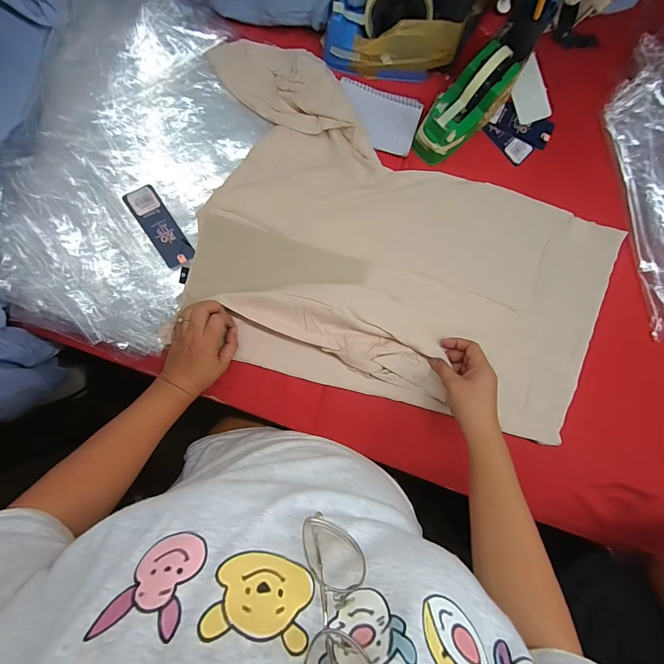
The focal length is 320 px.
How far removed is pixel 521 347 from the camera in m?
0.544

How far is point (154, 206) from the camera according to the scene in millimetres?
482

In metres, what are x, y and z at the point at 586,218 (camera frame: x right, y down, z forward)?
(0.408, -0.182, 0.518)

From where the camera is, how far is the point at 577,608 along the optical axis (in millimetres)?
531

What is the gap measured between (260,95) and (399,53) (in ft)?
0.688

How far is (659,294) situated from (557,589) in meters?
0.482

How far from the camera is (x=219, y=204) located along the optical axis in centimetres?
48.1

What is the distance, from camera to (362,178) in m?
0.498

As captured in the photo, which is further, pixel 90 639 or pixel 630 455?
pixel 630 455

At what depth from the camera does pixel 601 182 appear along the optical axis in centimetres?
51.1

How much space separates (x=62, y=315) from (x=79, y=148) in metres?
0.237

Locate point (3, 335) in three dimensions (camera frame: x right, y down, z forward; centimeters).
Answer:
(-48.6, 0.5, 47.9)

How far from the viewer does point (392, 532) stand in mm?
260

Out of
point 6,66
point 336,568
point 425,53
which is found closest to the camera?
point 336,568

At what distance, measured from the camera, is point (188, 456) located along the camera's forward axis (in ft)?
1.648

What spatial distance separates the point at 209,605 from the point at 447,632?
0.138 metres

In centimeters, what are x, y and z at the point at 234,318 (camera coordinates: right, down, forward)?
(-15.3, -2.2, 50.7)

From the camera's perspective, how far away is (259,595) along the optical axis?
181 mm

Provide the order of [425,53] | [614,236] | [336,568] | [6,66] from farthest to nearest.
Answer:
[614,236] > [425,53] > [6,66] > [336,568]

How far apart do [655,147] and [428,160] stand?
341 mm

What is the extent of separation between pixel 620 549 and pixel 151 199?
0.951m

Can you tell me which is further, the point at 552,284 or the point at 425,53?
the point at 552,284

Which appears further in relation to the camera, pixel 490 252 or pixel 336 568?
pixel 490 252
